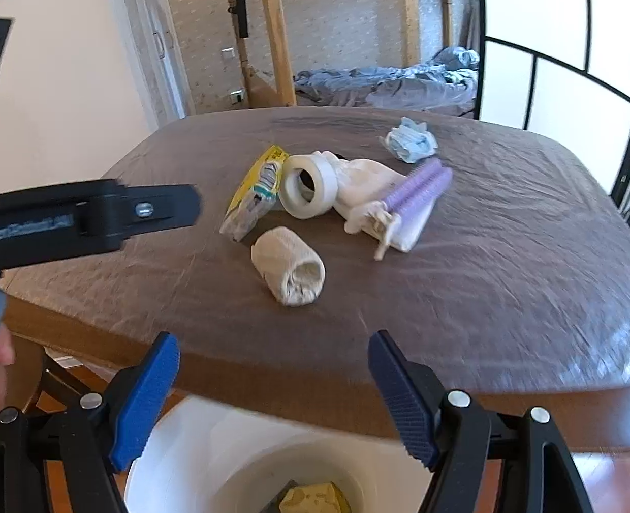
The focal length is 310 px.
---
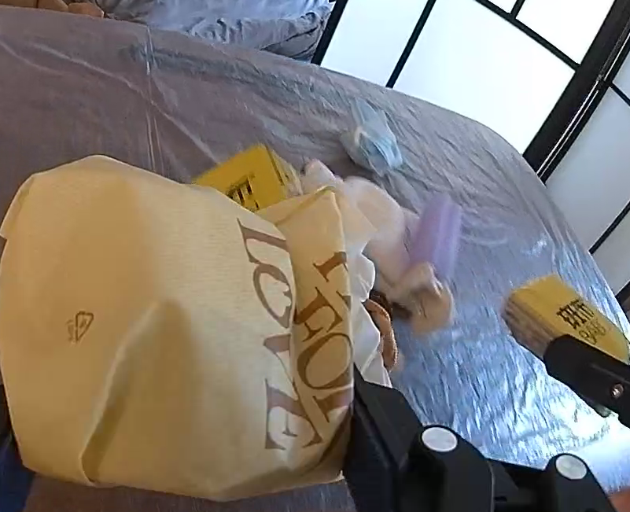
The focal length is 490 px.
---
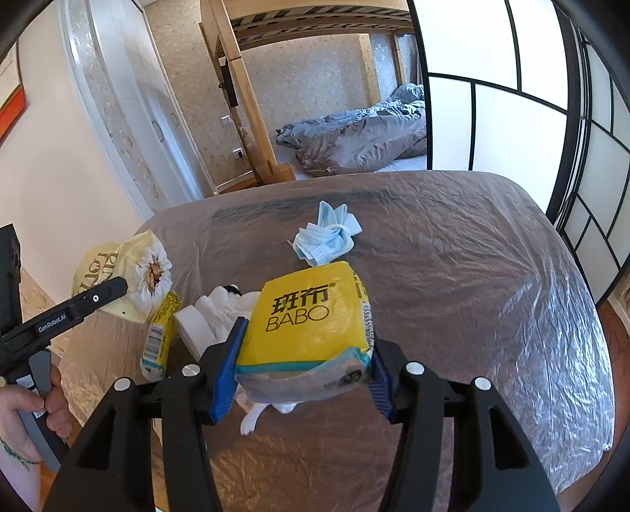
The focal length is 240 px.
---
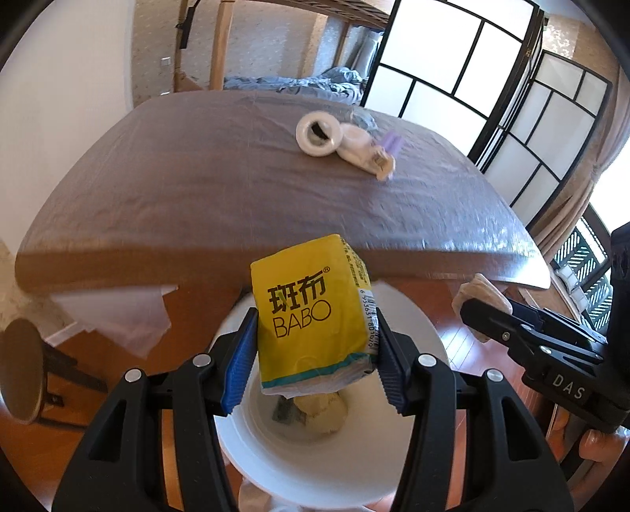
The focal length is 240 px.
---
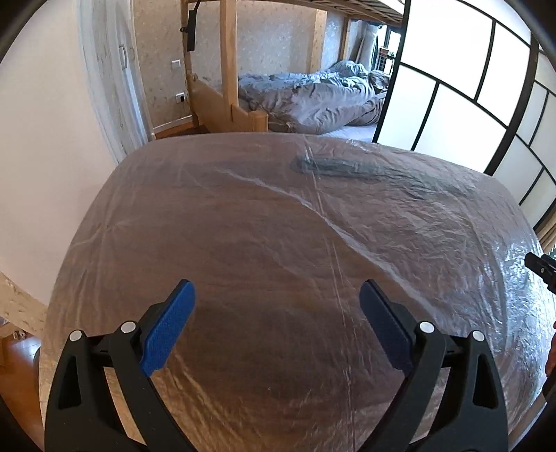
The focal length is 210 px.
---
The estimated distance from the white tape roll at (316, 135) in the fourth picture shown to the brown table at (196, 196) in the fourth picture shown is 14.0 centimetres.
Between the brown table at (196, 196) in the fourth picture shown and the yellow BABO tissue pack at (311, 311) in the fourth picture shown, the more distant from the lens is the brown table.
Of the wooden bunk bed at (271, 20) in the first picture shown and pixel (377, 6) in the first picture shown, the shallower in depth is the wooden bunk bed at (271, 20) in the first picture shown.
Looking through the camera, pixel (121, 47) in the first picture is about 42.2 centimetres away.
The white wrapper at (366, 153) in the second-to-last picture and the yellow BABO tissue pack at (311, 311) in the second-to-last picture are 18.9 centimetres apart.
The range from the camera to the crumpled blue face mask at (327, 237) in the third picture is 22.1 centimetres.
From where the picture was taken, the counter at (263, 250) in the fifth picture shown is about 14.4 centimetres away.
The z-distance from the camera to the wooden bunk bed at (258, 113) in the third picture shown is 95.8 centimetres.
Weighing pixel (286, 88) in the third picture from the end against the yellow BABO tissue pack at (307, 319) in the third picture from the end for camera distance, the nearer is the yellow BABO tissue pack at (307, 319) in the third picture from the end.
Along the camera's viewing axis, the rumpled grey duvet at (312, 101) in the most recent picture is 124.6 centimetres out.
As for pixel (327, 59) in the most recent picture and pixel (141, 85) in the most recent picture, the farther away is pixel (327, 59) in the most recent picture.
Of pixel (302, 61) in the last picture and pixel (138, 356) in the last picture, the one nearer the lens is pixel (138, 356) in the last picture.
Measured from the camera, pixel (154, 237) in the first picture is 25.8 centimetres away.
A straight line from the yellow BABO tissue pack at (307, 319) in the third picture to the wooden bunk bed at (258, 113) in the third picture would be 115.0 centimetres long.
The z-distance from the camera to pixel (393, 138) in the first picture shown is 29.9 centimetres.
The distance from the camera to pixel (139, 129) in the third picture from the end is 67.2 centimetres.
